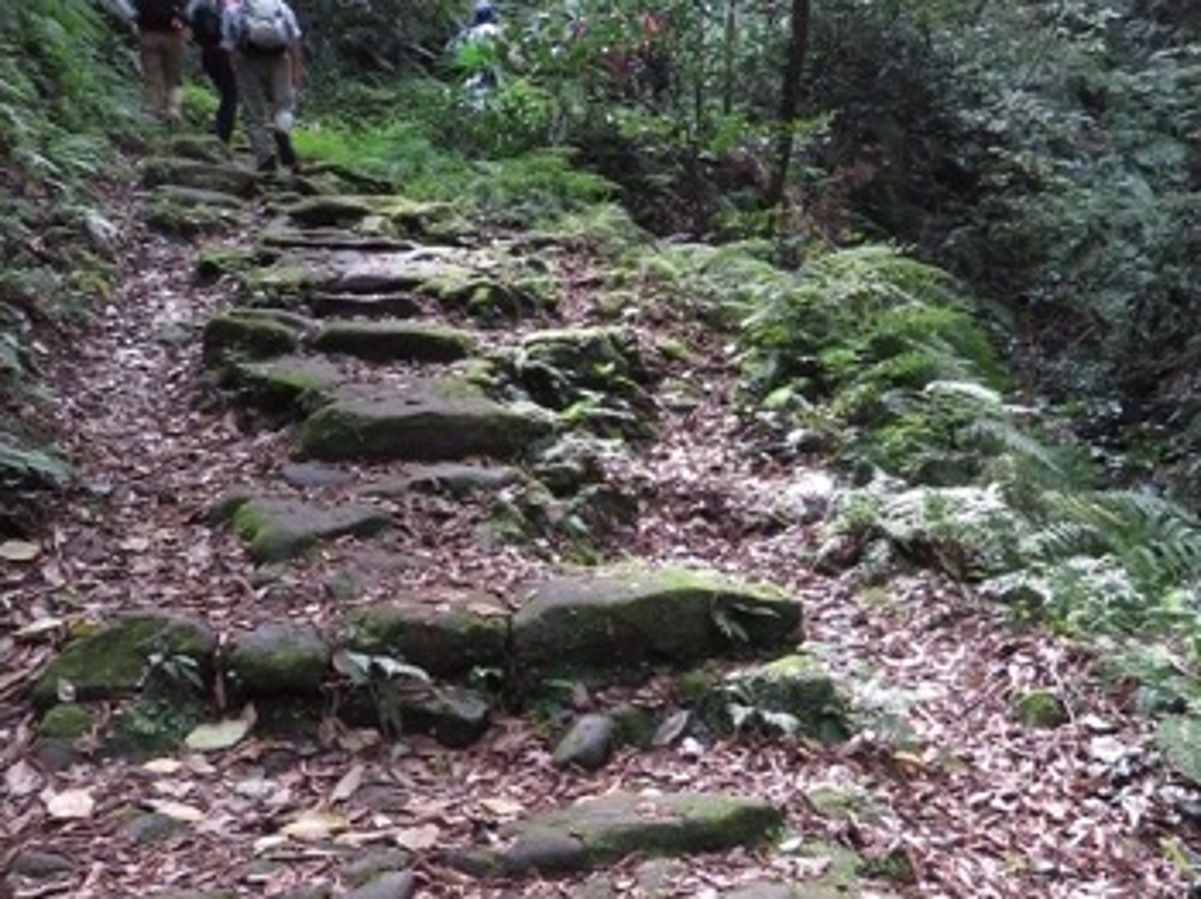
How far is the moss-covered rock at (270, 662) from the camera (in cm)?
414.8
